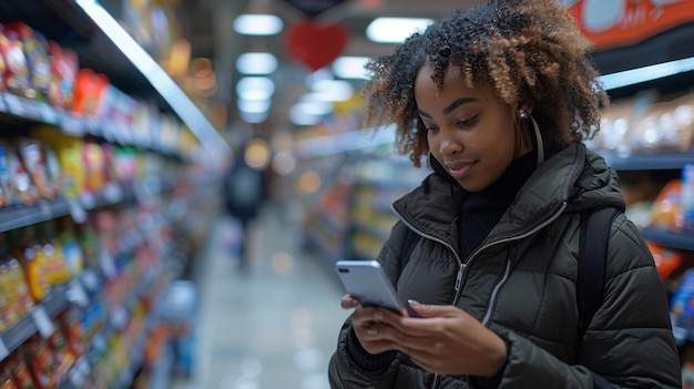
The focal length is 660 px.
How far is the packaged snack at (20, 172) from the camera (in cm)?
227.7
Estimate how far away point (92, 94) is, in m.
3.075
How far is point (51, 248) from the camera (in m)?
2.609
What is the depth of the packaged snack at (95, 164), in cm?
322.3
